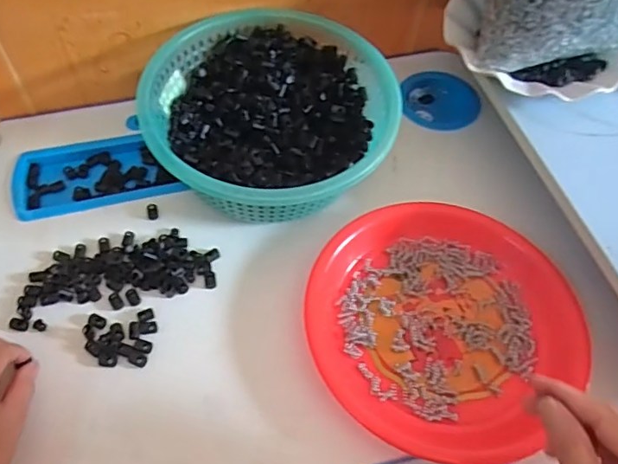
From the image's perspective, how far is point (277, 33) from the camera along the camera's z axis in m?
0.571

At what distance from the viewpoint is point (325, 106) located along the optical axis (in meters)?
0.563

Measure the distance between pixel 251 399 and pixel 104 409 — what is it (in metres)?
0.120

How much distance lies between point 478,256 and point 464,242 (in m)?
0.018

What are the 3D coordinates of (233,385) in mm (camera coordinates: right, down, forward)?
(-64, 129, 442)

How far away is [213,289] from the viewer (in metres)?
0.484

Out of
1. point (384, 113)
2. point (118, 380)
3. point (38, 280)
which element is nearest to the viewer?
point (118, 380)

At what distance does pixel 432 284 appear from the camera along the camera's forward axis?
49.5cm

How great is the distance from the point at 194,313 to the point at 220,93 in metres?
0.233

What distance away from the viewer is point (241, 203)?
0.473m

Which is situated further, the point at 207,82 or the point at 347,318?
the point at 207,82

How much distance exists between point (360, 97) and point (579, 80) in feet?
0.706

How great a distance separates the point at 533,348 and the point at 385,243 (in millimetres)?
155

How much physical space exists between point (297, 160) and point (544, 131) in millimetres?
240

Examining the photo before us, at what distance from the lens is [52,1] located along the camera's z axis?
51.9 centimetres

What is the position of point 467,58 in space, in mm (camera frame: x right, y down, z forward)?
(159, -175, 549)

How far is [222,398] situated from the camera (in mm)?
435

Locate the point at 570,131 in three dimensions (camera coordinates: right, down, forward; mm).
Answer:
(254, -98, 536)

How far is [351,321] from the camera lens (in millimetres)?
468

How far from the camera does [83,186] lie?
21.93 inches

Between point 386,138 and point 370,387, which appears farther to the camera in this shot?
point 386,138

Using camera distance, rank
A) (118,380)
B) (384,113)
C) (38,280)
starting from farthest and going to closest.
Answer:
(384,113)
(38,280)
(118,380)

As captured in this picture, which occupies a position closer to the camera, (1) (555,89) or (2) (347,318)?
(2) (347,318)
